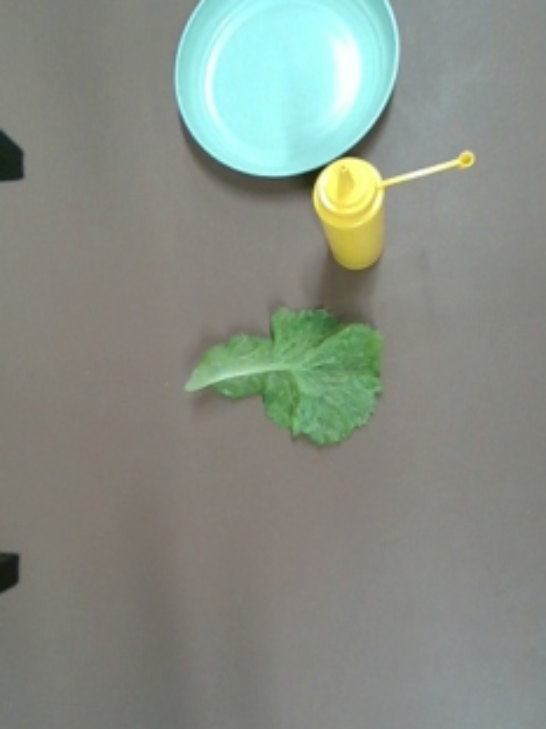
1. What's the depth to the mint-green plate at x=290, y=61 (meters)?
0.594 m.
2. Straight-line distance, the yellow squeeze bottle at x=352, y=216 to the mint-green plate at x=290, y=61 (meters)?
0.240 m.
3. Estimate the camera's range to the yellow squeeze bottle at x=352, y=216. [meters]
0.434 m.
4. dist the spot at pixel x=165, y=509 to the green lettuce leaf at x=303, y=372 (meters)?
0.186 m.
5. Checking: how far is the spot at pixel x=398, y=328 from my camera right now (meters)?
0.567 m.
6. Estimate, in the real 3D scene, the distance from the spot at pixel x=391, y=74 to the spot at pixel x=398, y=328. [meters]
0.213 m.
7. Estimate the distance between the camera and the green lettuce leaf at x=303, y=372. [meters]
0.556 m.
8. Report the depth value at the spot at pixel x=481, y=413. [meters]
0.550 m.
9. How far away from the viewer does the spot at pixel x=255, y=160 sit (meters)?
0.584 m.
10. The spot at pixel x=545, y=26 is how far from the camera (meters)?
0.567 m.
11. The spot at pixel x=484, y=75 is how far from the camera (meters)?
0.572 m.
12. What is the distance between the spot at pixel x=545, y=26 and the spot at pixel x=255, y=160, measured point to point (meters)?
0.266 m.
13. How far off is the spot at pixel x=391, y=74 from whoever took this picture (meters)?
0.557 m.
